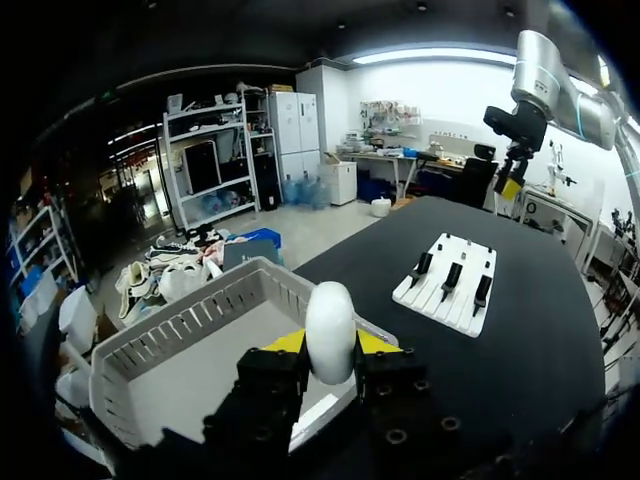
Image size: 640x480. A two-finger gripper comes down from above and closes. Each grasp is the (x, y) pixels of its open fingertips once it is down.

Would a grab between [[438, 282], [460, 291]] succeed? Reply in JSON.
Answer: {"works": true}

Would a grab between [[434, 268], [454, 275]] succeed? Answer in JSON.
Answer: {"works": false, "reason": "finger_hits_object"}

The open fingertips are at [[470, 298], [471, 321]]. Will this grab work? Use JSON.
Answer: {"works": true}

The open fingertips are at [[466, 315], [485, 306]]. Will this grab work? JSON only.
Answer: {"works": true}

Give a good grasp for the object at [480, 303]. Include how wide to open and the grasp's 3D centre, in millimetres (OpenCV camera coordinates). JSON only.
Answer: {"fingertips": [[461, 305], [490, 316]], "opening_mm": 55, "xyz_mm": [221, 92, 267]}

